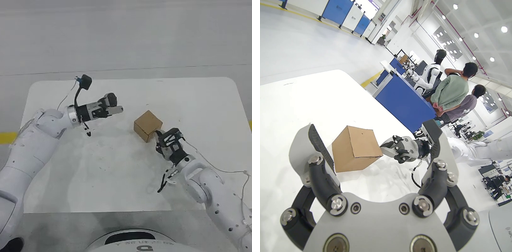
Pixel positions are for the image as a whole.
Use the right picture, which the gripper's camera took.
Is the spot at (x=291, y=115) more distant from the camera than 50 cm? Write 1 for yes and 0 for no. 0
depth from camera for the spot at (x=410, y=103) Approx. 118.4 cm.
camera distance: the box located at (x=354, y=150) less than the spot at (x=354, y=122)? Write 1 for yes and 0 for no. 1
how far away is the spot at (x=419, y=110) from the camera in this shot Approx. 121.1 cm.
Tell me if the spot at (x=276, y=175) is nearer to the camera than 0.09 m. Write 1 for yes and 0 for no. 0
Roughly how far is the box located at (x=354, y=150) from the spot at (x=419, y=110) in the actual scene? Approx. 108.8 cm.
